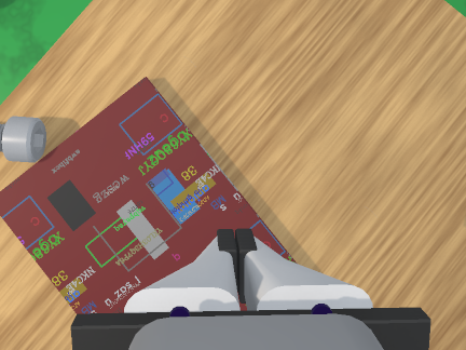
How far ahead, along the approach direction, is the book from the gripper fingers?
a: 0.125 metres b: 0.065 metres
Answer: a
What is the depth gap between the gripper fingertips and the spot at pixel column 444, row 22, along the approach direction only?
a: 0.169 metres b: 0.109 metres c: 0.407 metres d: 0.262 metres
Answer: a
The spot at pixel column 444, row 22: how far above or below the gripper axis, as the wrist camera sees it?
a: down 0.103 metres b: up 0.103 metres
Answer: b
Would the gripper have to move left or right to meet the book?
a: right b: left
Answer: b
Sideways distance, fingertips to the spot at pixel column 444, row 22?
a: left 0.170 metres b: right 0.170 metres
Answer: b
